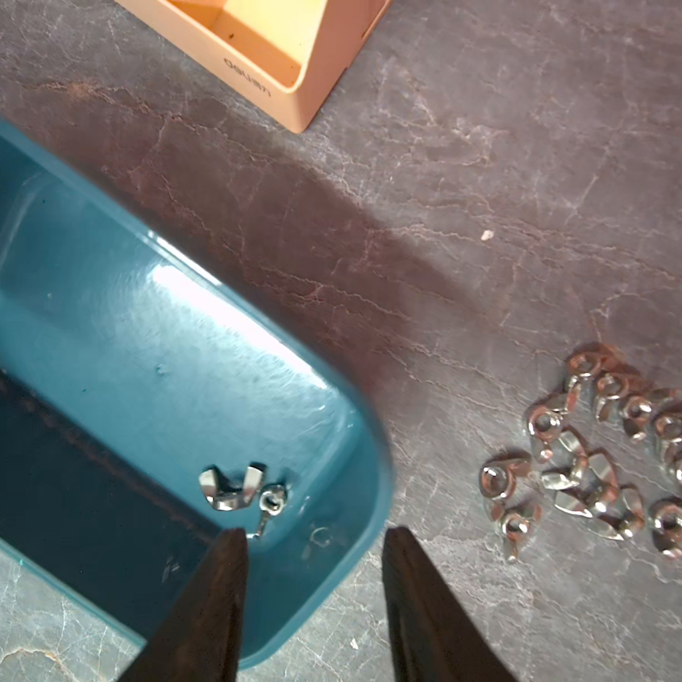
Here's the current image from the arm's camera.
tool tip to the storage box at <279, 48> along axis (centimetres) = 21.9
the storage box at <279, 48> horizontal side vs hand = left
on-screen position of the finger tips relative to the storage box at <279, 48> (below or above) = below
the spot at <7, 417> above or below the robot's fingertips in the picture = above
